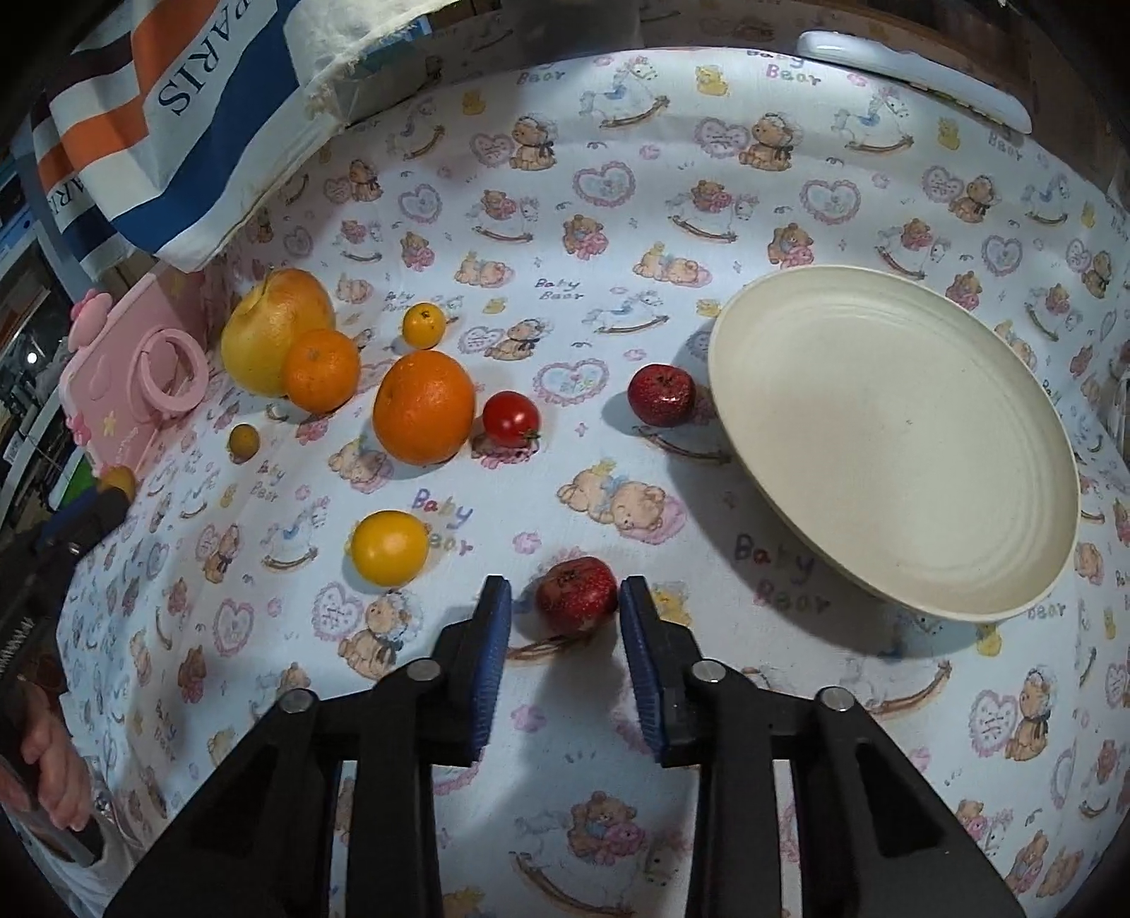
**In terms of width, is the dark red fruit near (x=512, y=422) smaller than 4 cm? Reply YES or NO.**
YES

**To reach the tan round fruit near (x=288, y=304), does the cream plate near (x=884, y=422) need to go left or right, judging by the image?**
Left

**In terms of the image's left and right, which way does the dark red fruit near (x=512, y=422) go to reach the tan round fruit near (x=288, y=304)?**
Left

